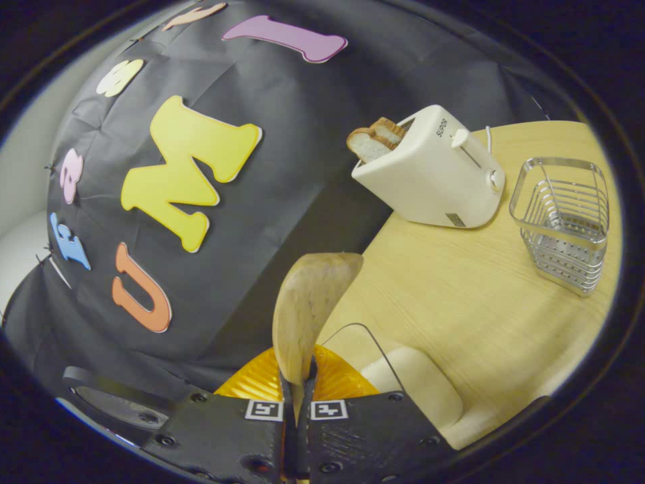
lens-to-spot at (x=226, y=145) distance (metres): 0.41
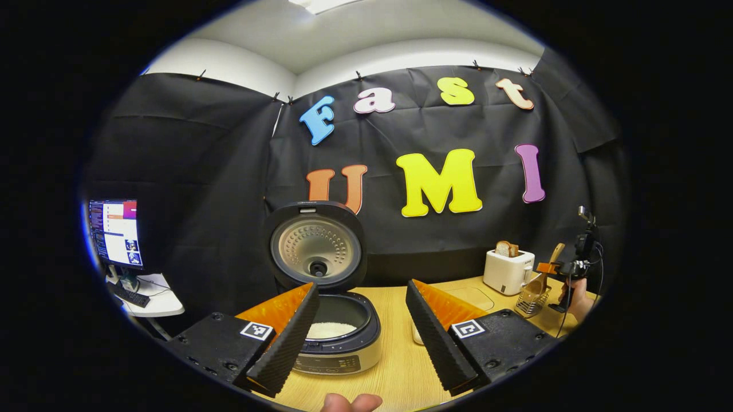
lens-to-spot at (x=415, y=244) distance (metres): 0.70
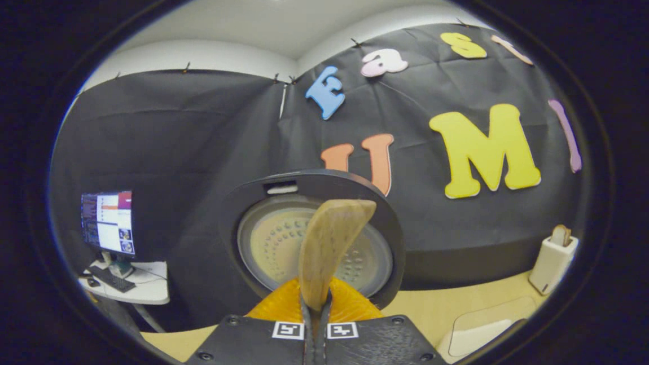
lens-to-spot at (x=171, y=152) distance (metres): 0.78
